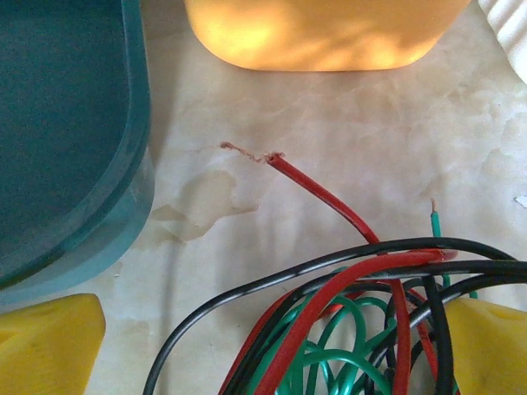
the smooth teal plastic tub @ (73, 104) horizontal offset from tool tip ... left: 96 mm
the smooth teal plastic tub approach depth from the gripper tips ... 95 mm
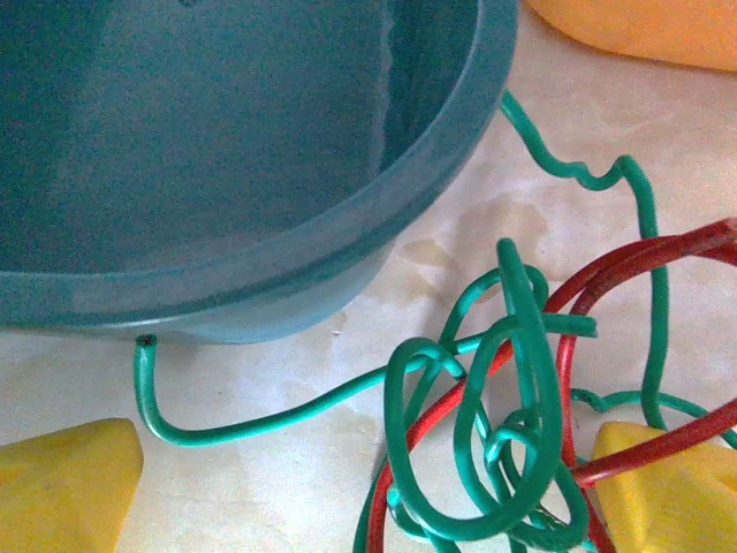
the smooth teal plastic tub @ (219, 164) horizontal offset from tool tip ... left: 41 mm
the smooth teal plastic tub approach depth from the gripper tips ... 57 mm
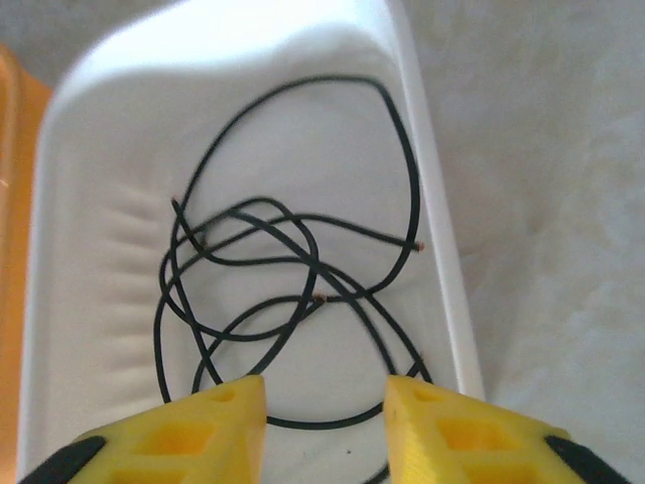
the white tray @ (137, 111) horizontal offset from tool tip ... left: 94 mm
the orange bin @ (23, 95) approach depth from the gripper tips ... 135 mm
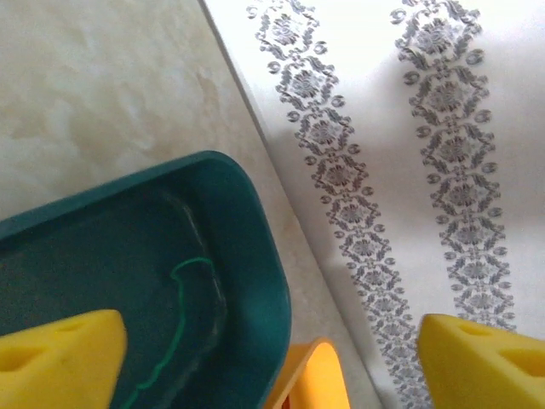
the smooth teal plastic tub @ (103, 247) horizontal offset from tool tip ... left: 102 mm
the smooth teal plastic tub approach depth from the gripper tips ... 104 mm
